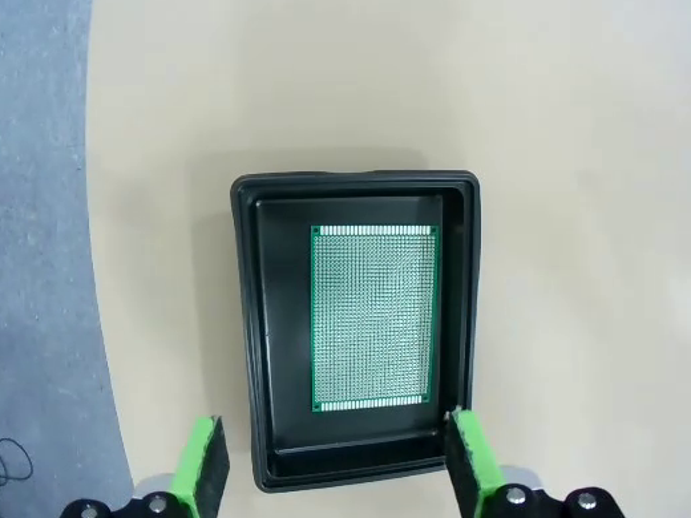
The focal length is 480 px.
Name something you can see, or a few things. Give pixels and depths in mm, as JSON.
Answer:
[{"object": "green BCB", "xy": [374, 316], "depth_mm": 295}]

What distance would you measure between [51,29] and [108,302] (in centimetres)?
109.6

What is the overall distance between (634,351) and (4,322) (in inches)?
53.54

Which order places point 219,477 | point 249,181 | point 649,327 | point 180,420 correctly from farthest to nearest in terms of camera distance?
point 649,327
point 180,420
point 249,181
point 219,477

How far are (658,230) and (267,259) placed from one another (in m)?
0.308

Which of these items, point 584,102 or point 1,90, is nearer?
point 584,102

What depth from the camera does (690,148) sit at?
1.081 ft

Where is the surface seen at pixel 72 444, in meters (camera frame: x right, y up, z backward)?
(-0.779, -0.520, -1.136)

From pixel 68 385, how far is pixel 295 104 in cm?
118.4

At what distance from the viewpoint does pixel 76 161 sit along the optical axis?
1.027 meters

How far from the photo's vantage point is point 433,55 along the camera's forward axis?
280 mm

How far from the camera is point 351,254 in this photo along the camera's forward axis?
286 mm

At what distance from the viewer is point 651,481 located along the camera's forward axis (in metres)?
0.385

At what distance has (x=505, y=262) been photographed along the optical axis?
0.311 metres

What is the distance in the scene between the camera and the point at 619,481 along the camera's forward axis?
0.373 meters

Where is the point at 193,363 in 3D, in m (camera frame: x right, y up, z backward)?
(-0.095, -0.064, -0.283)

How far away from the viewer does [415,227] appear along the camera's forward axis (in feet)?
0.952

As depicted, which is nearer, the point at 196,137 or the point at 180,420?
the point at 196,137
